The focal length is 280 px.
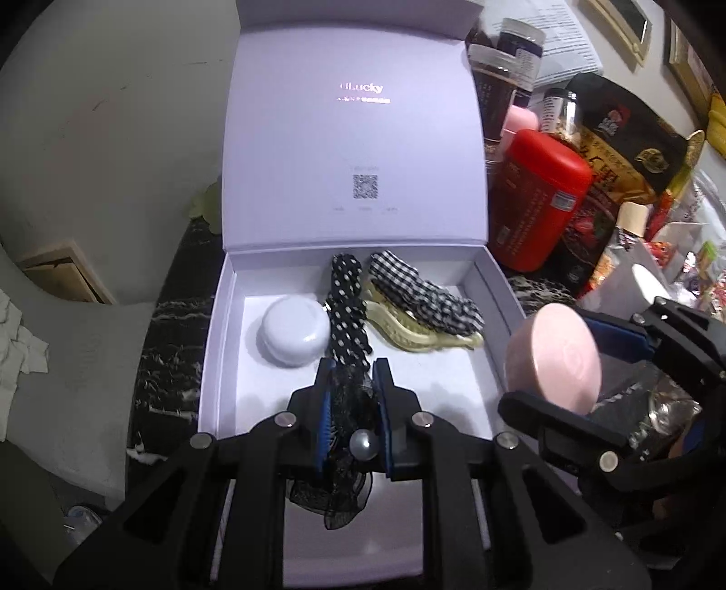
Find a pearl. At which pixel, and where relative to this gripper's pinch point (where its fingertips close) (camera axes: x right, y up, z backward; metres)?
(365, 445), offset (0.004, -0.016, 0.049)

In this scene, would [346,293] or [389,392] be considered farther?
[346,293]

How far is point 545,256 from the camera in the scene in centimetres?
27.4

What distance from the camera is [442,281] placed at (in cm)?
26.0

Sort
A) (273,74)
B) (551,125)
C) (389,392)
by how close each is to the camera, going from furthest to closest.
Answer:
(551,125)
(273,74)
(389,392)

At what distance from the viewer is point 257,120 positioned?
18.0 cm

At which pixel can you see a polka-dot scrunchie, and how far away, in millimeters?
(347,309), 197 millimeters

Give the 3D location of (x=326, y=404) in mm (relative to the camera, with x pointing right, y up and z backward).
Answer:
(-9, -39, -89)

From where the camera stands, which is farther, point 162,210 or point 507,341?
point 162,210

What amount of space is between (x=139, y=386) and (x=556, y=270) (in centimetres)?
48.0

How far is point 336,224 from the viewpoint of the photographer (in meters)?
0.206

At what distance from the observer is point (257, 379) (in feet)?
0.635

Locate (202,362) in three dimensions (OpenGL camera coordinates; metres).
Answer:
(-0.125, -0.059, -0.200)

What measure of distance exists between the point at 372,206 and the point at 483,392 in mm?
174

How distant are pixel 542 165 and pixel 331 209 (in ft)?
0.669

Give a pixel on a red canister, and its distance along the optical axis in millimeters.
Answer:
(536, 200), 223 millimeters

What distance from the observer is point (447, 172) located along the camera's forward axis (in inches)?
8.24

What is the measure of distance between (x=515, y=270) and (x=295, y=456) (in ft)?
1.060

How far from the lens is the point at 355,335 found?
0.651 feet

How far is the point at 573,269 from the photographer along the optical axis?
0.272 m

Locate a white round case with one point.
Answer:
(294, 330)

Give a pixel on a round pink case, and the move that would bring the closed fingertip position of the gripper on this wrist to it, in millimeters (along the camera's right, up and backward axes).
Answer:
(554, 359), offset (74, 10, 50)

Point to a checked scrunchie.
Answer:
(422, 291)
